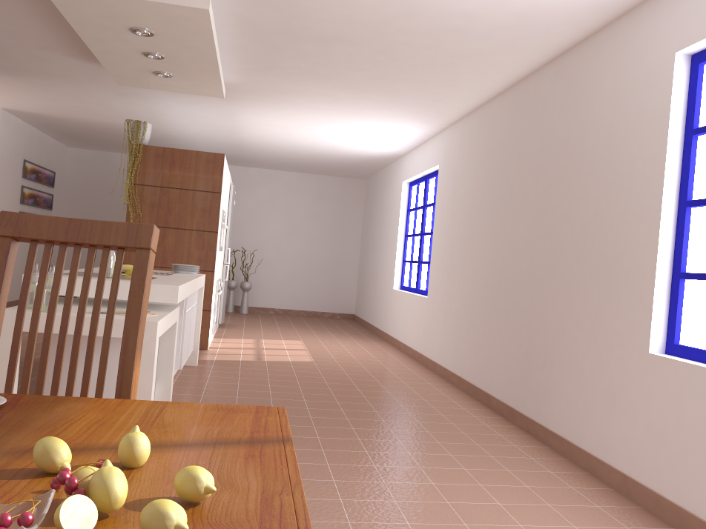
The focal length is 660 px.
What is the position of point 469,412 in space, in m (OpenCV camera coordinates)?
(0.85, 1.08, 4.78)

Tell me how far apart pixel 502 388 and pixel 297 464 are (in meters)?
4.14

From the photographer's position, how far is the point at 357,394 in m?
5.09

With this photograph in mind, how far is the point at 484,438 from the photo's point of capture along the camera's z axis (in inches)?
160

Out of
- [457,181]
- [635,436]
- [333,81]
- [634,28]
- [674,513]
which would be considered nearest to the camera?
[674,513]

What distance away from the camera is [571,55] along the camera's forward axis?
13.7 feet

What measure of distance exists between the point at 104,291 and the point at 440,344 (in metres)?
3.61

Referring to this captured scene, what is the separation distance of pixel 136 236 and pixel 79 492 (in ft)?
2.69

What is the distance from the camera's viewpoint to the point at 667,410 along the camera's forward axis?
2926 millimetres

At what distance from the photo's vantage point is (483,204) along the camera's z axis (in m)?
5.54

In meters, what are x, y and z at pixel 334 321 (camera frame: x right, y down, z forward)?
(-0.31, 0.96, 11.10)

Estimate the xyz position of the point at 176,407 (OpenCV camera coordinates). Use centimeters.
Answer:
(-31, 25, 115)

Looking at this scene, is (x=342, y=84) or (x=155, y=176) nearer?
(x=342, y=84)

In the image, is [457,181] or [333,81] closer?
[333,81]

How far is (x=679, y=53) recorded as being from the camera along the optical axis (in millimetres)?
3099

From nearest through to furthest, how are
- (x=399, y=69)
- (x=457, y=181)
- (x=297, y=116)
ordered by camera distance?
(x=399, y=69), (x=457, y=181), (x=297, y=116)

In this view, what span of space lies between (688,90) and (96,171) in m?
9.85

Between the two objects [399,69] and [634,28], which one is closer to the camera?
[634,28]

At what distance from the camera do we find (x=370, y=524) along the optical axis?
2.57 meters

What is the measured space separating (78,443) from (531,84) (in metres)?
4.48

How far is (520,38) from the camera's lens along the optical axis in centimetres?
409

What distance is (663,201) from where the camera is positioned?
3.10 meters

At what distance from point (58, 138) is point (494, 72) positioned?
25.0 ft
